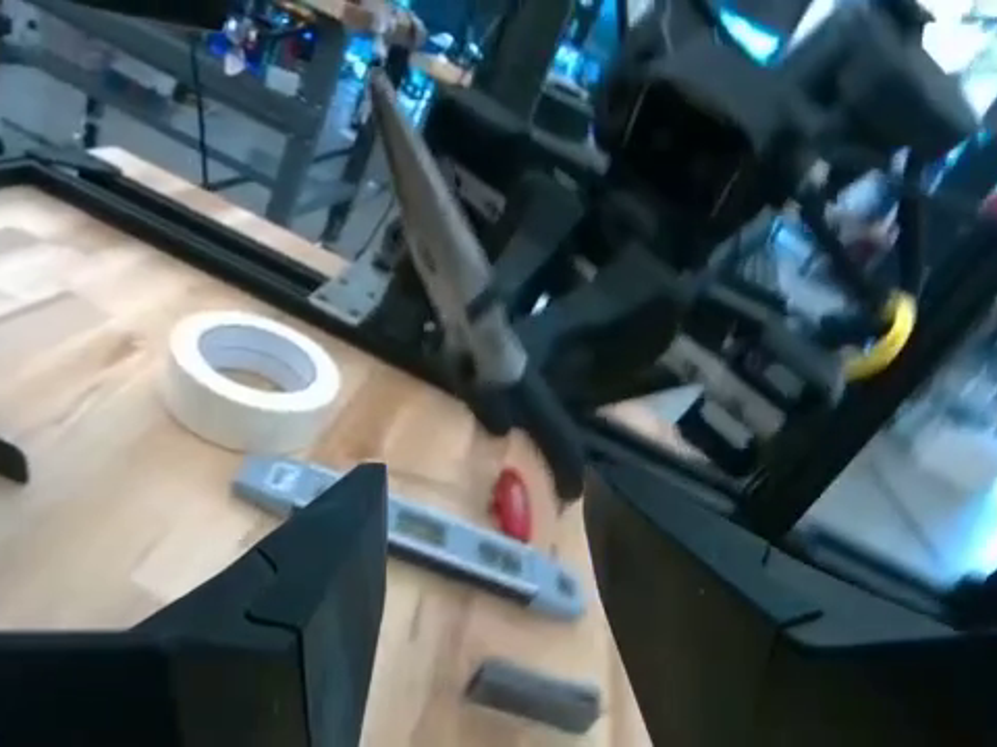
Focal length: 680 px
You point straight at the level at (412, 534) after moving 2.0 cm left and 16.9 cm down.
Ignoring sideways offset, the level at (412, 534) is ahead of the fingertips along the approach axis by 25.1 cm.
